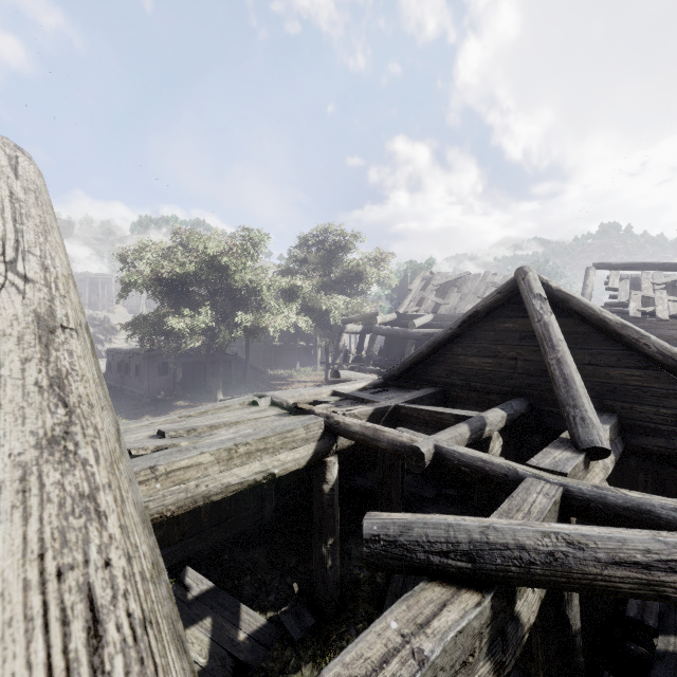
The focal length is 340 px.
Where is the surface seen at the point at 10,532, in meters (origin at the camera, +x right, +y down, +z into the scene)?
(-0.52, 0.31, 0.53)

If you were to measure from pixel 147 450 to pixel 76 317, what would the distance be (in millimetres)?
4815

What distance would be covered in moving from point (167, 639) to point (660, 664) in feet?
25.9

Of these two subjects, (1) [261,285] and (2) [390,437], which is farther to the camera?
(1) [261,285]

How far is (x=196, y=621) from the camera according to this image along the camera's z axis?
20.7ft

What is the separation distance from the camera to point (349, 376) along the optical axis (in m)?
13.5

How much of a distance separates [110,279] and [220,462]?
244 ft

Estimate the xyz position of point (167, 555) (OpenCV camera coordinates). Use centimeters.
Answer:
(-368, 468, 729)

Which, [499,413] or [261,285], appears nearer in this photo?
[499,413]

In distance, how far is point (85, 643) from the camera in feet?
1.58

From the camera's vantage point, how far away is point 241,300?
858 inches

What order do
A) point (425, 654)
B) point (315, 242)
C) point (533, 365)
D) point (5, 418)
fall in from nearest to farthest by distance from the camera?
point (5, 418), point (425, 654), point (533, 365), point (315, 242)

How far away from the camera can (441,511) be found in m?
8.86

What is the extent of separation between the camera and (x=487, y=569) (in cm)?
250

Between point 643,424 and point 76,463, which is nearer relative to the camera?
point 76,463

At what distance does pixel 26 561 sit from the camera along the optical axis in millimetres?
518

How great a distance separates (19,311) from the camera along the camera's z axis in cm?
93

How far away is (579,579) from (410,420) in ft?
18.0

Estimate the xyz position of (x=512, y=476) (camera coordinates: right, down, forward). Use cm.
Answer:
(227, 180, 441)

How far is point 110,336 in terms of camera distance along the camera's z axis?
39156 mm

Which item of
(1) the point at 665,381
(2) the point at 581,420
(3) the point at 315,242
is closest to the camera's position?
(2) the point at 581,420

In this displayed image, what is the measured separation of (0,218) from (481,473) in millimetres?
5280

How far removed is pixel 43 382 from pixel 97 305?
78.8m
